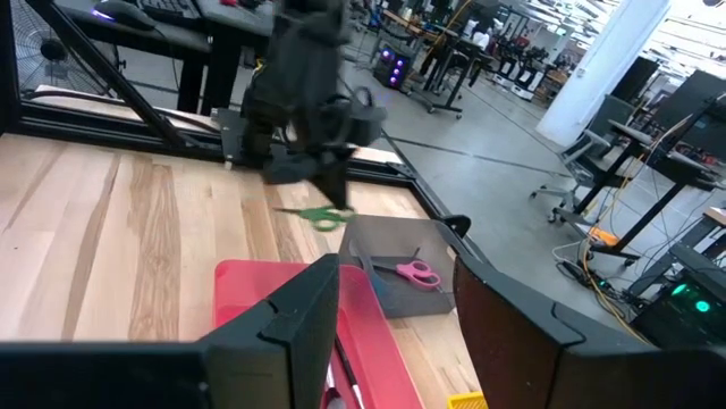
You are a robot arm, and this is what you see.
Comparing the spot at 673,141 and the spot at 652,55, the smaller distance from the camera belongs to the spot at 673,141.
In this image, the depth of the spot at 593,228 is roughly 3.2 m.
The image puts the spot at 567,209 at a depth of 3.6 m.
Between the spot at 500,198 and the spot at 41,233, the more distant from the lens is the spot at 500,198.
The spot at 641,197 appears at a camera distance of 3.5 m.
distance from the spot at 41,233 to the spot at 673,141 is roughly 3.4 m
